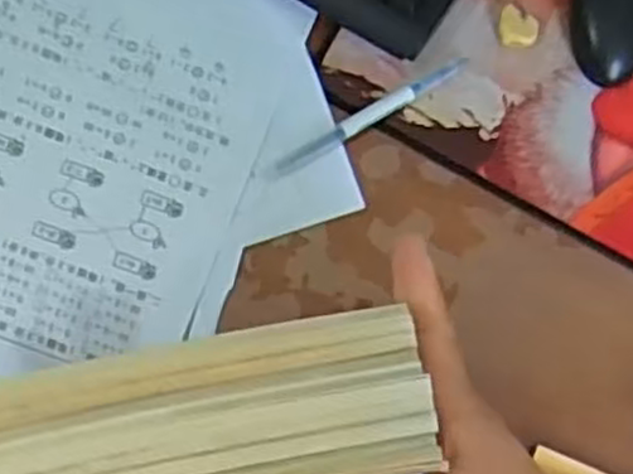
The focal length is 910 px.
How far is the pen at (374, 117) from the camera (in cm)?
53.1
